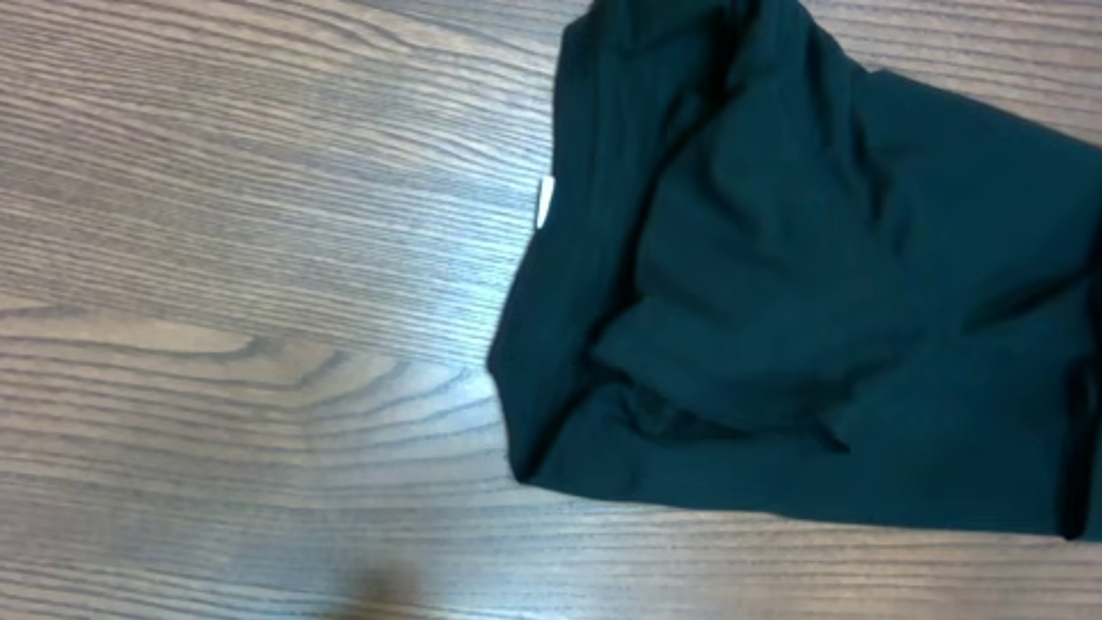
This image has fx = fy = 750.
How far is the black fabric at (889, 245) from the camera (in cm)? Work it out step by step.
True size: about 23.3 cm
Opposite edges: (864, 523), (905, 78)
Apparent size = sqrt((905 - 864)^2 + (523 - 78)^2) = 447 px
Distance = focal length * true size / apparent size = 750 * 23.3 / 447 = 39.1 cm
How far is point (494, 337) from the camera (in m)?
0.372
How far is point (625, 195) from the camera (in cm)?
36.9
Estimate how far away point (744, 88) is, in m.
0.340
